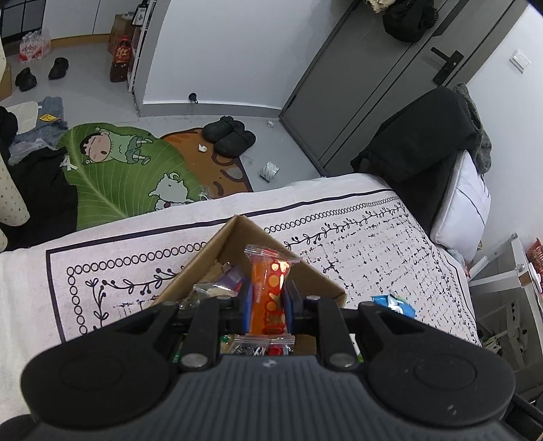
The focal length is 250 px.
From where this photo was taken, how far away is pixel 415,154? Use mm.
approx. 548 millimetres
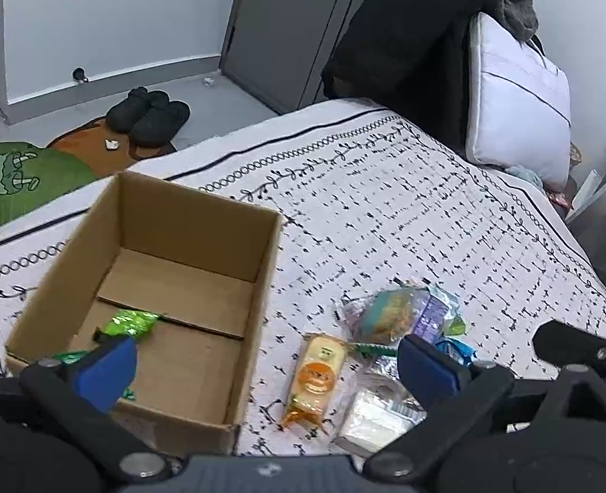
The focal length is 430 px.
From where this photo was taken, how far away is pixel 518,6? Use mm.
approx. 689 millimetres
